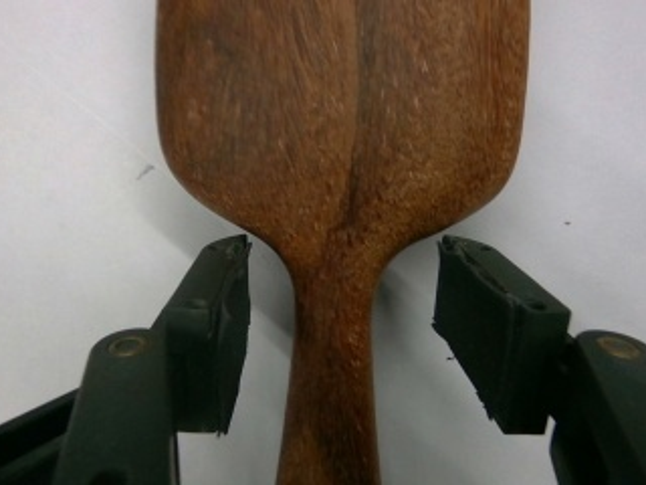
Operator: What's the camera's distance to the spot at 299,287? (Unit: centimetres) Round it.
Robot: Depth: 8 centimetres.
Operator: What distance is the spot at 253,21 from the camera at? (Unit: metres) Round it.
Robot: The depth is 0.07 metres.
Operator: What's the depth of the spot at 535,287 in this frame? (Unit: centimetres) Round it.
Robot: The spot at 535,287 sits about 8 centimetres away.
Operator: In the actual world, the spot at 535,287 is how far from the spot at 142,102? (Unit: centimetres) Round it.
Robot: I get 11 centimetres.
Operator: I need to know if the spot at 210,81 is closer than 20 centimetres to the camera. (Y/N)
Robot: Y
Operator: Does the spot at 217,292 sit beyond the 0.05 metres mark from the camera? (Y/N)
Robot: Y
